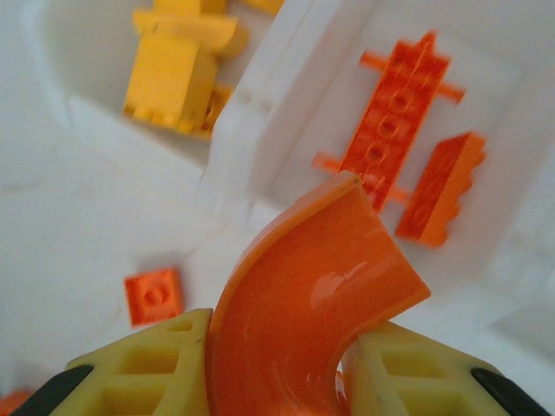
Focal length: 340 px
how far is the glossy red-orange arch at (303,295) from pixel (308,374) in real life
Measure in millimeters.
18 mm
how far is pixel (192,198) from pixel (316,151) in real life
Measure in millimeters.
81 mm
how far is pixel (490,97) from pixel (513,367) in real life
Measure in millimeters.
149 mm
how far is pixel (166,250) from pixel (57,199) in real life
Measure in millimeters.
87 mm
How far away from the viewer does the glossy red-orange arch at (303,295) sit? Measure in millimeters.
76 mm
